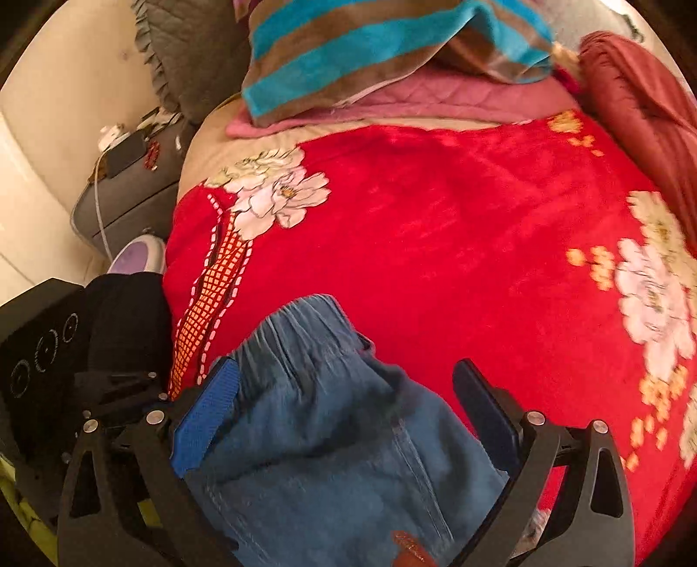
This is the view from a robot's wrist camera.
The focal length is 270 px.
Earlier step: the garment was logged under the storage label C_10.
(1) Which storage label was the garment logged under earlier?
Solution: The garment was logged under the storage label C_10.
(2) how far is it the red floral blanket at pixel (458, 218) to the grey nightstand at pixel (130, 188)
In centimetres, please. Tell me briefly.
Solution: Estimated: 68.6 centimeters.
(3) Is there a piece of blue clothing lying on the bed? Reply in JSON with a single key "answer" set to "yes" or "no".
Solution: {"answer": "yes"}
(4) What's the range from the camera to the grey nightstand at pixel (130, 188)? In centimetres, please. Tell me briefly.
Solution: 45.5 centimeters or so.
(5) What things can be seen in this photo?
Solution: A bed with red floral bedding, a blue garment, pillows or folded fabrics, a grey bedside unit with small items on it, and the gripper's jaws are in view.
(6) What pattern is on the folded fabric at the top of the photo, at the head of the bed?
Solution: blue and brown stripes
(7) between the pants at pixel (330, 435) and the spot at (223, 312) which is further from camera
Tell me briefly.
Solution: My answer is the spot at (223, 312).
